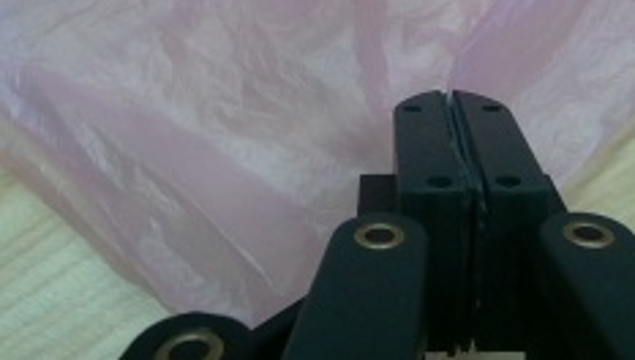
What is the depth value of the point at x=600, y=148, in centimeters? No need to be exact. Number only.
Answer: 11
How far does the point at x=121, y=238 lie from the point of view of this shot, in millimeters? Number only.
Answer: 99
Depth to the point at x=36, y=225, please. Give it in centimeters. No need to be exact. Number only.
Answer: 12
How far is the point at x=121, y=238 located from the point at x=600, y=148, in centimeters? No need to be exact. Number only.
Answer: 9
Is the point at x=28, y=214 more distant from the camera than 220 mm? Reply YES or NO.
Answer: NO
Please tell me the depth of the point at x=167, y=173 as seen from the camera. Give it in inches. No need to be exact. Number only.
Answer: 4
